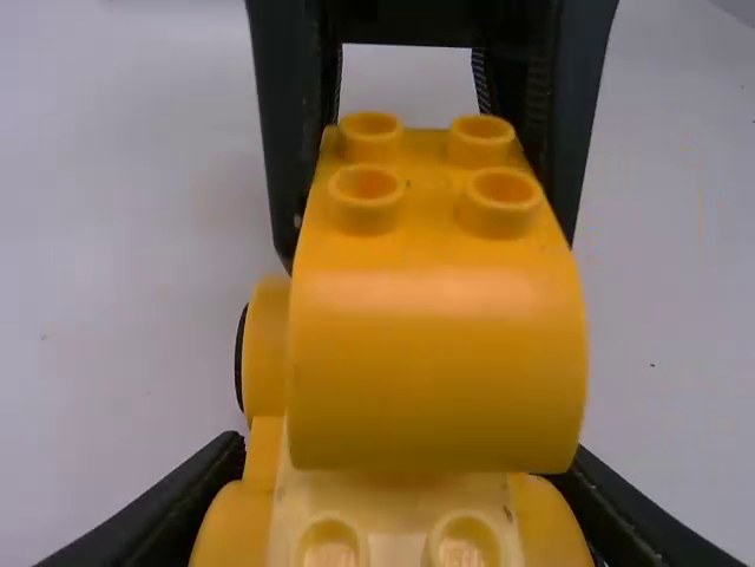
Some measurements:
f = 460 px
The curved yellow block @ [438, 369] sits 0.051 m from the gripper's fingertips.
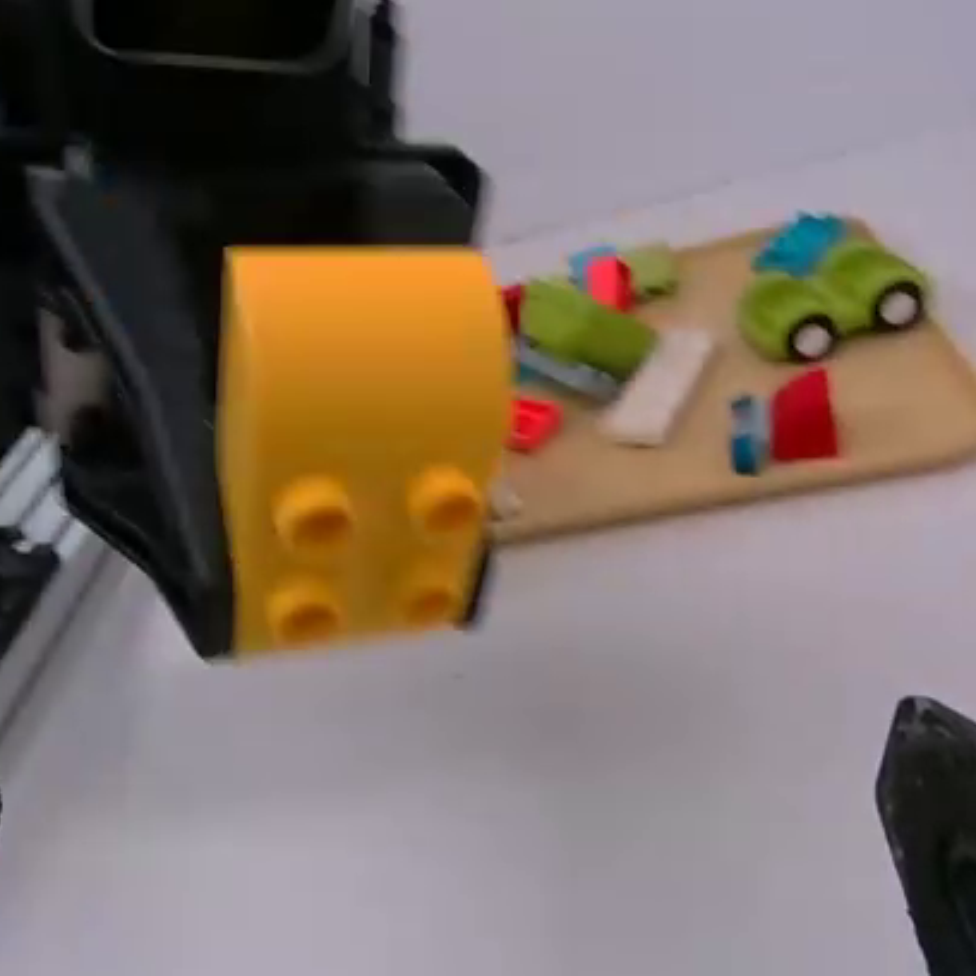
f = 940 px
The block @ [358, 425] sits 0.036 m from the gripper's fingertips.
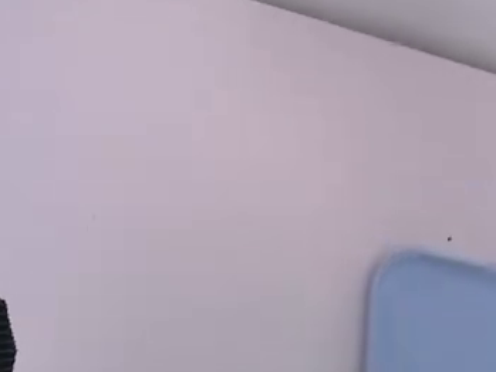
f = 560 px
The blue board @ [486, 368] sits 0.335 m from the gripper's fingertips.
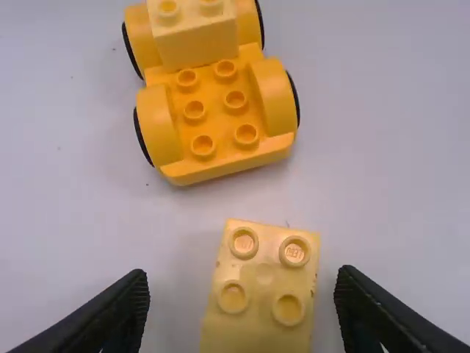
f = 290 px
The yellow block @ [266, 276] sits 0.010 m from the gripper's fingertips.
